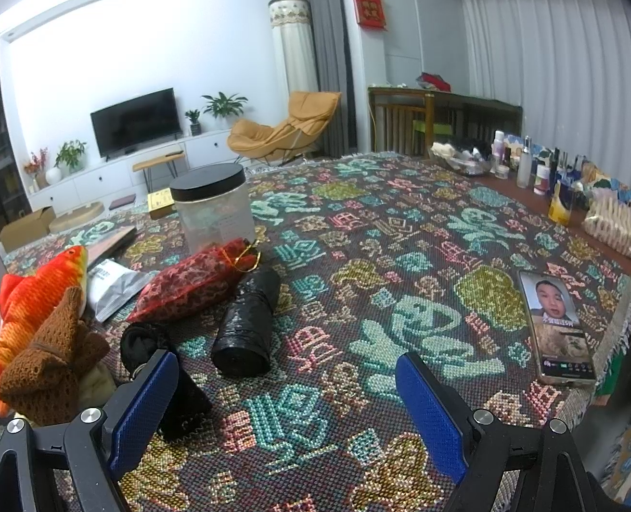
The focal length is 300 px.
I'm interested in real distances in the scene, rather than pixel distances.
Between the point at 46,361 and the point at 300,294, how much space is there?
0.764 ft

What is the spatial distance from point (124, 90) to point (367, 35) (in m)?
2.232

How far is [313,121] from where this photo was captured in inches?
81.91

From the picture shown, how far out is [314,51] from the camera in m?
2.337

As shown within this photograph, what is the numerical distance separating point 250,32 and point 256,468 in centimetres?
318.3

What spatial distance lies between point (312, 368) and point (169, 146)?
2.797 m

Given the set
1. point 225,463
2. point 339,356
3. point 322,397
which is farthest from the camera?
point 339,356

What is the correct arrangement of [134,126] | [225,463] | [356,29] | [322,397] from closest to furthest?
[225,463] < [322,397] < [356,29] < [134,126]

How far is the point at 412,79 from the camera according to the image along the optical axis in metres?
2.366

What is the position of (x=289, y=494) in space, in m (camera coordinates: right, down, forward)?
(-0.011, 0.138, 0.131)

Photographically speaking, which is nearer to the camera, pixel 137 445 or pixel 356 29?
pixel 137 445

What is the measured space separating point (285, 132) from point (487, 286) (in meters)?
1.791

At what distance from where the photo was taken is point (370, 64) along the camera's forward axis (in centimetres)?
212.4

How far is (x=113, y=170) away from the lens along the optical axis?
2222 millimetres

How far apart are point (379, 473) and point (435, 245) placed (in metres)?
0.286

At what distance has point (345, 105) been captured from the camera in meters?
2.386

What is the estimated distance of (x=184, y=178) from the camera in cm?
29.4

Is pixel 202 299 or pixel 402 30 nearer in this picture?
pixel 202 299

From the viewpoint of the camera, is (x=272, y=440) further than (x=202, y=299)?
No

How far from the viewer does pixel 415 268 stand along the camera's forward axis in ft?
1.050

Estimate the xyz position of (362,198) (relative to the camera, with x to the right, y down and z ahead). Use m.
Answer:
(0.082, -0.099, 0.501)

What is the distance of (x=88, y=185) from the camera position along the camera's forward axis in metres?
2.145

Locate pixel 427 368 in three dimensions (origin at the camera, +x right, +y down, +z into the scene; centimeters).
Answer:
(4.0, 3.9, 9.5)
